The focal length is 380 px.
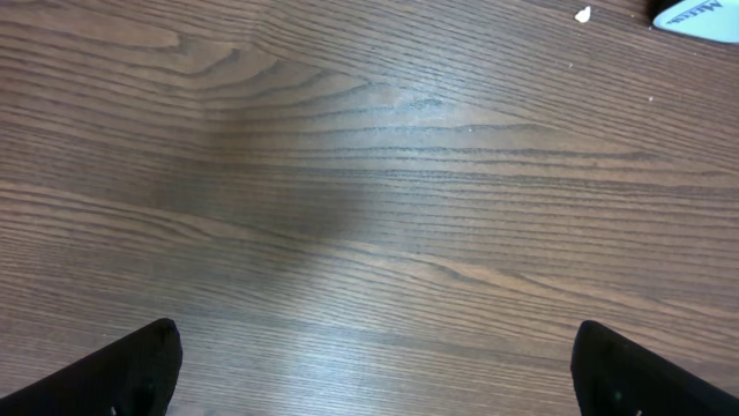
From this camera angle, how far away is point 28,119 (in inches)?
9.84

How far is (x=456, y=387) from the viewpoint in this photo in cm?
33.2

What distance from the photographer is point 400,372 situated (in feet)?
1.059

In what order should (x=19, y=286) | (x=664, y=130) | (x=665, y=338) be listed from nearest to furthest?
(x=19, y=286), (x=664, y=130), (x=665, y=338)

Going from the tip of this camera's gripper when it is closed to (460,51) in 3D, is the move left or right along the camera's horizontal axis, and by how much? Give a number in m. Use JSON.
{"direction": "right", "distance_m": 0.066}

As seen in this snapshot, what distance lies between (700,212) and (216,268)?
0.409 m

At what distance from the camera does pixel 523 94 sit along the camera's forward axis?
284 mm

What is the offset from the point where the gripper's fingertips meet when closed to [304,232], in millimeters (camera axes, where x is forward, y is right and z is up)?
(192, -50, 16)

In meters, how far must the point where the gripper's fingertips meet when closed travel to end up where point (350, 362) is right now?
0.240

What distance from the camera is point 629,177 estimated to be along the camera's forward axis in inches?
12.14

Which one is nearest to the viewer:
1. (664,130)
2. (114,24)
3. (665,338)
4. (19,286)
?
(114,24)

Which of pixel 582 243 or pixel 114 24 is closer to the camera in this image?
pixel 114 24

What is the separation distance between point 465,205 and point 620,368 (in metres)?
0.229

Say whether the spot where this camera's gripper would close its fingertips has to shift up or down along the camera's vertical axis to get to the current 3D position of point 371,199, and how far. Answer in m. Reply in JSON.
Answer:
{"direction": "up", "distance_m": 0.041}

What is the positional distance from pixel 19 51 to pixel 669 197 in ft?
1.630

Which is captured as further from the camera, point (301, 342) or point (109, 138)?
point (301, 342)

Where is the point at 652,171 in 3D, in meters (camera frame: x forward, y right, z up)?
(0.310, 0.236, 0.032)

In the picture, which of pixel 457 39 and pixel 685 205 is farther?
pixel 685 205

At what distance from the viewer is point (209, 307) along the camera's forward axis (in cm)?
29.1

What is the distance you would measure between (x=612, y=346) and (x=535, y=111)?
0.809 feet

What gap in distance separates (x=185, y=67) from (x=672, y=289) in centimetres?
44.3

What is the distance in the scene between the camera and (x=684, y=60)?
0.292 meters

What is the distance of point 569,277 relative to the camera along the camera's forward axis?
0.322 meters

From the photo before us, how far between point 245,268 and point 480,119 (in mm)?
213

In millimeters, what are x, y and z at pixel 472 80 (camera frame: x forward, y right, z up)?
(278, 76, 96)

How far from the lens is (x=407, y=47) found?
0.268 metres

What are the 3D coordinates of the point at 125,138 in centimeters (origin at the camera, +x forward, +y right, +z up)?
(25.9, -17.1, 5.0)
